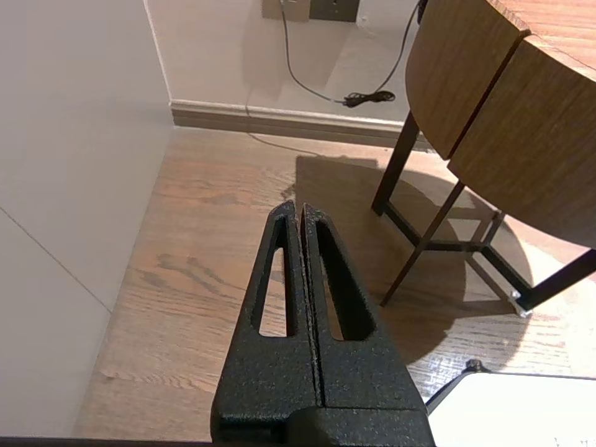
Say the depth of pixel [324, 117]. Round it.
1.08 m
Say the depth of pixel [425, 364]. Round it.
0.84 m
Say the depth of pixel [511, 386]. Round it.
0.53 m
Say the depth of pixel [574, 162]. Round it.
0.35 m
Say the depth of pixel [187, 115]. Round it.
1.10 m
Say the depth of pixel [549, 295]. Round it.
0.84 m
